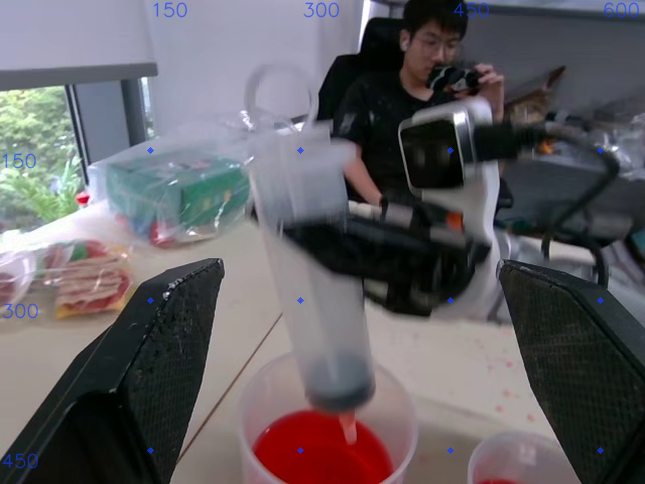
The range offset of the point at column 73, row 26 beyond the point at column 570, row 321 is 65.1 centimeters.
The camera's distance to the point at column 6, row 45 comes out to 64.1 centimeters.
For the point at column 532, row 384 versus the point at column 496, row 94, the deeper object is the point at column 496, row 94.
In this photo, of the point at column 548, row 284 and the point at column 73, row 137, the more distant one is the point at column 73, row 137.
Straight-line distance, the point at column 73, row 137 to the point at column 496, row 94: 110.5 centimeters.
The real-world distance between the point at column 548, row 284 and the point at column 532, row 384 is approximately 2.4 centimeters.
